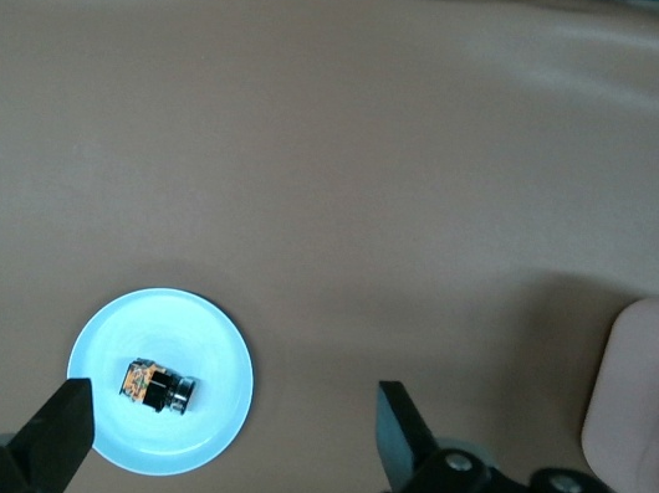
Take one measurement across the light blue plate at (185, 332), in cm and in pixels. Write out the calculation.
Actual span ≈ 18.8 cm
Opposite edges: (132, 292), (195, 468)
Apparent span = √((195 - 132)² + (468 - 292)²) = 187 px
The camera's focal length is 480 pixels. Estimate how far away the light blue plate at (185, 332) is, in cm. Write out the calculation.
Distance = focal length · actual span / apparent span = 480 · 18.8 / 187 = 48.3 cm
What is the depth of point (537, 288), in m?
0.500
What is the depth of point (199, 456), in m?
0.482
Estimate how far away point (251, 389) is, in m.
0.479
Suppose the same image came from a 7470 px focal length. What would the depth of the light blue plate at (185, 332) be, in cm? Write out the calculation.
Distance = focal length · actual span / apparent span = 7470 · 18.8 / 187 = 751.0 cm
